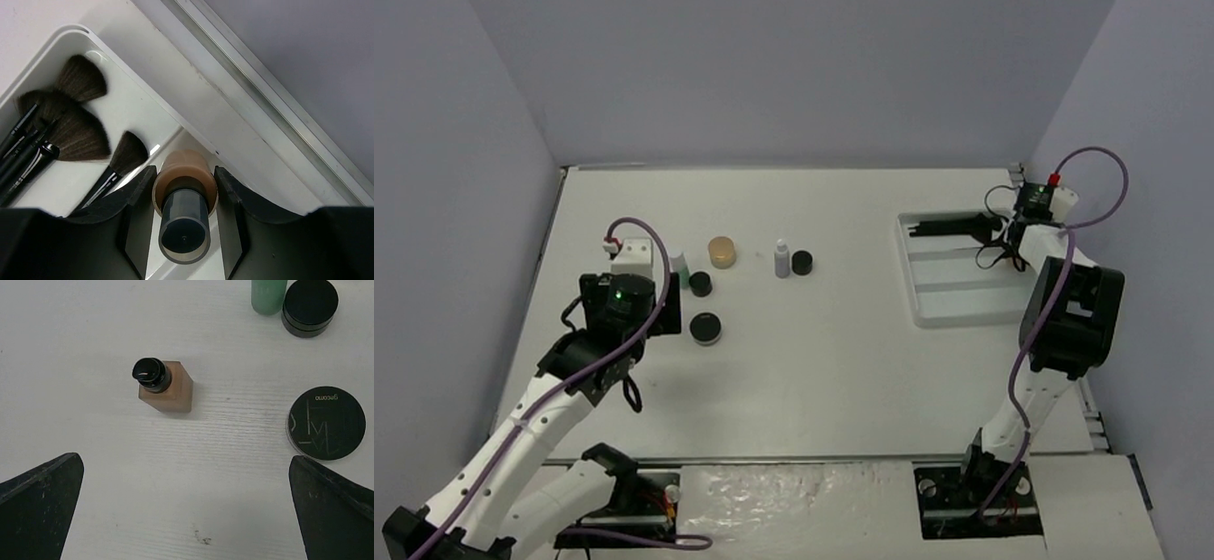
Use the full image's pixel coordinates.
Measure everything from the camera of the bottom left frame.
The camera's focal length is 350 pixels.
Give me the width of the flat black compact at 327,425, please. Tell me briefly. I'd say 6.2 cm.
So how far is the square tan bottle at 171,391 from the black jar at 309,305? Tell me briefly. About 14.0 cm.
